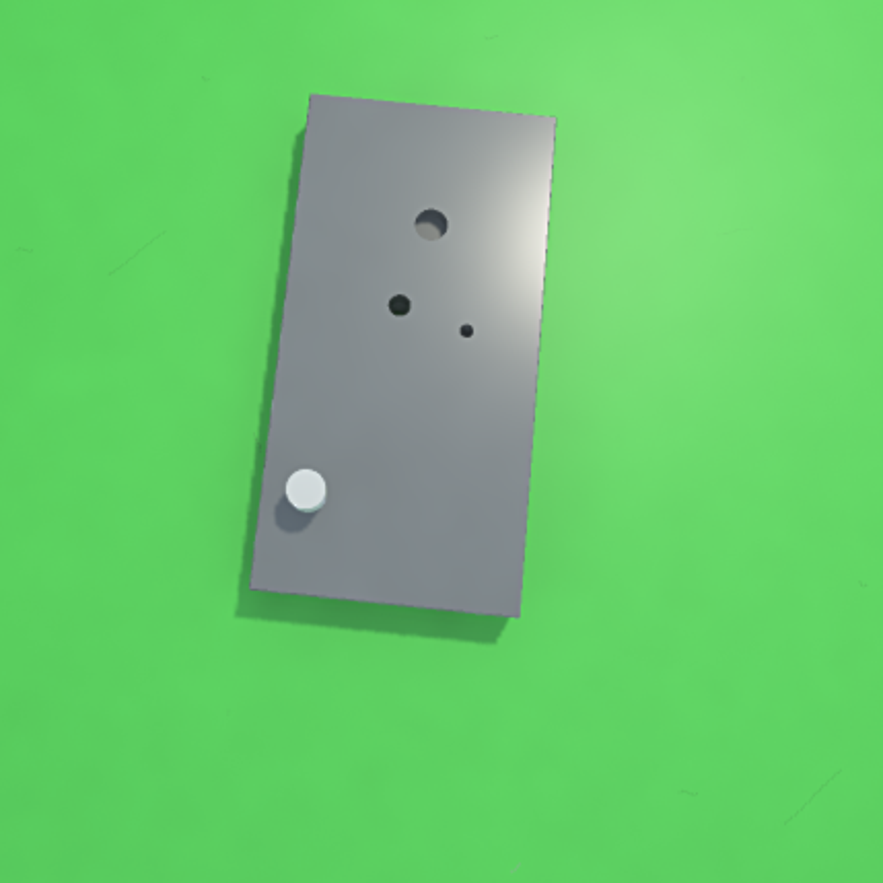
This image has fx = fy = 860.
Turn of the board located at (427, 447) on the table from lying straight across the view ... 85°
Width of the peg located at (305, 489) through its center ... 1.1 centimetres
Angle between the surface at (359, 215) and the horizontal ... 0°
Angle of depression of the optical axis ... 79°
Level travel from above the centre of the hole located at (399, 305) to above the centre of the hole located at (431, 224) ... 2.7 centimetres
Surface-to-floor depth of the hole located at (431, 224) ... 0.5 centimetres
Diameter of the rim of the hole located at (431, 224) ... 1.0 centimetres
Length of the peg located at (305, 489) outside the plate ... 1.2 centimetres
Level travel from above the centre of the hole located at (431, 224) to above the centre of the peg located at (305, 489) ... 8.9 centimetres
